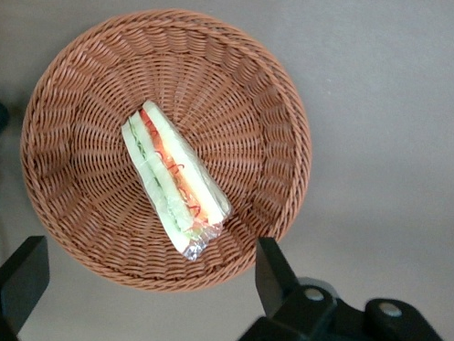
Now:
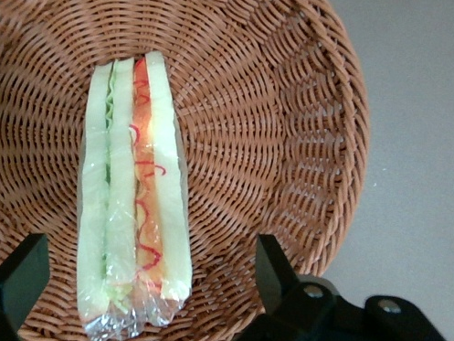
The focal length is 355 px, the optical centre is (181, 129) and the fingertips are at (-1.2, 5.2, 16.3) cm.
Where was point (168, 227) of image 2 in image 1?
[197, 191]
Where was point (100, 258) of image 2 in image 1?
[174, 222]
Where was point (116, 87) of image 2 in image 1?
[137, 133]
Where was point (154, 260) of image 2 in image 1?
[198, 210]
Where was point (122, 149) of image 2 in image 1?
[158, 165]
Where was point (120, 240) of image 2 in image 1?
[178, 210]
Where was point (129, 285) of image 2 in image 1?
[192, 227]
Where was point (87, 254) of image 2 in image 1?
[167, 223]
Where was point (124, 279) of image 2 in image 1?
[188, 225]
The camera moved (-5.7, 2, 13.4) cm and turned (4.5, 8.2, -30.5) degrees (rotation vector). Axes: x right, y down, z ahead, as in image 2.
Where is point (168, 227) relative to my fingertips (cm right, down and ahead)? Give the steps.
In image 1: (197, 191)
Lens distortion: small
With the camera's turn undone = (197, 191) rotated by (-4.5, -8.2, 30.5) degrees = (106, 206)
Shift in x = 106 − 168 = -62 px
Pixels from centre = 106 − 181 = -75 px
Depth = (focal length × move right − pixels from centre × move ahead) ÷ shift = (355 × (-5.7) − (-75) × 13.4) ÷ (-62) = (-2023.5 − (-1005)) ÷ (-62) = -1018.5 ÷ (-62) = 16.4 cm
Right of the camera = (x − centre x) × depth ÷ focal length = (168 − 181) × 16.4 ÷ 355 = -0.6 cm
Down from the camera = (y − centre y) × depth ÷ focal length = (227 − 129) × 16.4 ÷ 355 = 4.5 cm
From the fingertips = (right, down, depth) − fingertips = (-0.6, 4.5, 16.4) − (-1.2, 5.2, 16.3) = (0.6, -0.7, 0.1) cm
Between the fingers? yes
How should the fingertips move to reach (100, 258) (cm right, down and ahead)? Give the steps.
In image 1: (174, 222)
Lens distortion: small
With the camera's turn undone = (174, 222) rotated by (-4.5, -8.2, 30.5) degrees = (68, 223)
Shift in y = 223 − 258 = -35 px
Pixels from centre = 223 − 129 = 94 px
Depth = (focal length × move down − pixels from centre × move ahead) ÷ shift = (355 × 2 − 94 × 13.4) ÷ (-35) = (710 − 1259.6) ÷ (-35) = -549.6 ÷ (-35) = 15.7 cm
Right of the camera = (x − centre x) × depth ÷ focal length = (100 − 181) × 15.7 ÷ 355 = -3.6 cm
Down from the camera = (y − centre y) × depth ÷ focal length = (258 − 129) × 15.7 ÷ 355 = 5.7 cm
From the fingertips = (right, down, depth) − fingertips = (-3.6, 5.7, 15.7) − (-1.2, 5.2, 16.3) = (-2.4, 0.5, -0.6) cm
Between the fingers? maybe
